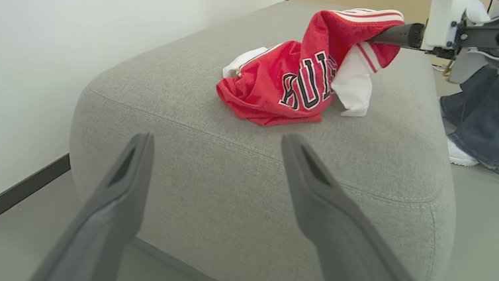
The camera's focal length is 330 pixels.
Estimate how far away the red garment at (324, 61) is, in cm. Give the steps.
Physical size ≈ 22.8 cm
Endpoints: (244, 118), (397, 11)
Apparent size = √((397 - 244)² + (118 - 11)²) = 187 px
Distance = focal length · physical size / apparent size = 330 · 22.8 / 187 = 40.2 cm
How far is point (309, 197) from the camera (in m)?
0.078
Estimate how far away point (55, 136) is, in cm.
74.3
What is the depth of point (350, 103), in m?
0.396
